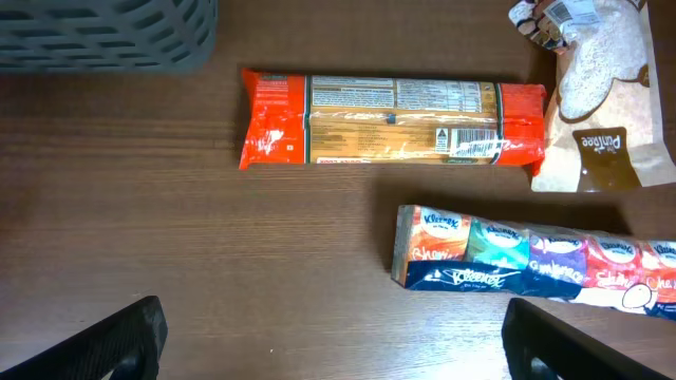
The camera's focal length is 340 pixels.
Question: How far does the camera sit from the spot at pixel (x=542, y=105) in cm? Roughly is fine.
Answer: It's 33 cm away.

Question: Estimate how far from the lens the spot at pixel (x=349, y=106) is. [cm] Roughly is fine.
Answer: Approximately 31 cm.

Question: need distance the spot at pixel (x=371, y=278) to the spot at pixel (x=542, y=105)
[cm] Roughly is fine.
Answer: Best guess: 24 cm.

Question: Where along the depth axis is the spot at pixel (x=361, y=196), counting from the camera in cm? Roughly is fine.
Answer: About 34 cm.

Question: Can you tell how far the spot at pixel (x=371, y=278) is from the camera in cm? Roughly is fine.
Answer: It's about 34 cm away.

